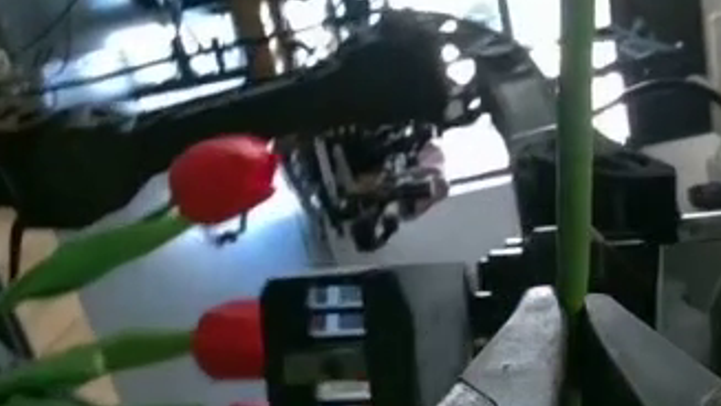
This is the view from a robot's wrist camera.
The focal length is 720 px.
Operator: the spot at (364, 60) further than 900 millimeters from cam
Robot: no
Operator: the spot at (614, 206) further than 190 millimeters from cam
Robot: yes
Operator: the spot at (331, 190) further than 900 millimeters from cam
Robot: yes
Operator: the spot at (95, 166) further than 850 millimeters from cam
Robot: no
Operator: the spot at (122, 87) further than 2000 millimeters from cam
Robot: yes
Operator: the spot at (525, 95) further than 800 millimeters from cam
Robot: no
